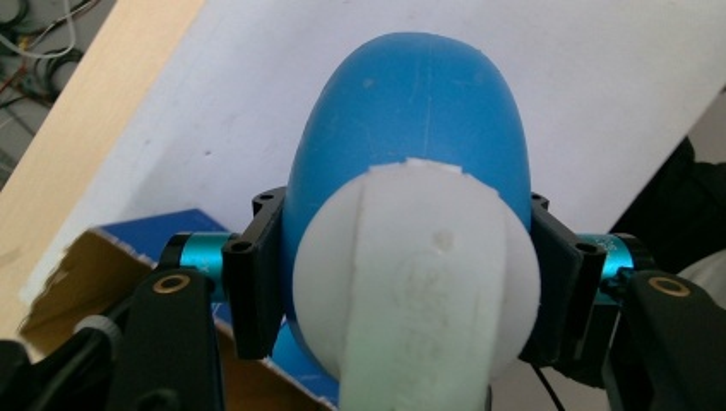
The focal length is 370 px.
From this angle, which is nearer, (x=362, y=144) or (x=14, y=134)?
(x=362, y=144)

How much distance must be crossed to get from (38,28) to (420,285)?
1457mm

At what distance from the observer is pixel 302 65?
0.402 m

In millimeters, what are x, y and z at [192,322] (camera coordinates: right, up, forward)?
(-28, -19, 61)

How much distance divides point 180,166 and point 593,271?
0.437 meters

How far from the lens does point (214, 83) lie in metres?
0.411

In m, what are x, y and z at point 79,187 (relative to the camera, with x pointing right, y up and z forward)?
(-0.346, 0.022, 0.449)

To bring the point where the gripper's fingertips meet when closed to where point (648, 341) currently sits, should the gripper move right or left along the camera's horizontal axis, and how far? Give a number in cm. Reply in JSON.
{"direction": "right", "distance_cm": 3.8}

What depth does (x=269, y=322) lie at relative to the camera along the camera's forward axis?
85mm

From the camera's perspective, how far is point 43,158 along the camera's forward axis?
451 mm

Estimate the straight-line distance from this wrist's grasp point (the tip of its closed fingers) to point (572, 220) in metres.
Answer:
0.373

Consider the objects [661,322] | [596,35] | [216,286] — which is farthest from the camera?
[596,35]

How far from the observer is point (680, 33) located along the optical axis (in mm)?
388

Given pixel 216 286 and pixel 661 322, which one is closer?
pixel 661 322

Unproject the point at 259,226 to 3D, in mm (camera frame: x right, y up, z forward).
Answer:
(-24, -5, 87)

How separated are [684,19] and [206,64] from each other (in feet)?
1.678

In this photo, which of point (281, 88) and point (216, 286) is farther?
point (281, 88)

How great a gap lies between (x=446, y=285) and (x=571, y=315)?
4.7 cm

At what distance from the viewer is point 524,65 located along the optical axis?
39.7 centimetres

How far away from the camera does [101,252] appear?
0.290 m

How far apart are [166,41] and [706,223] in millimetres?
684

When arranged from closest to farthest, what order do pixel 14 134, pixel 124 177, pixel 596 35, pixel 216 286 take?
pixel 216 286 < pixel 596 35 < pixel 124 177 < pixel 14 134

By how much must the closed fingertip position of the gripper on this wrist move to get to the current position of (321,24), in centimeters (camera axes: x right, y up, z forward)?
(-5.5, 20.2, 28.4)

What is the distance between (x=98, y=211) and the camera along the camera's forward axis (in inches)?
17.22

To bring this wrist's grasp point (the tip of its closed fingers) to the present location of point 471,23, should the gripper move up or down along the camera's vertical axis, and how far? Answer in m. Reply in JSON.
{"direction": "up", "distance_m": 0.203}

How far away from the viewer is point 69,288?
0.284m

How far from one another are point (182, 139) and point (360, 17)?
0.788 feet
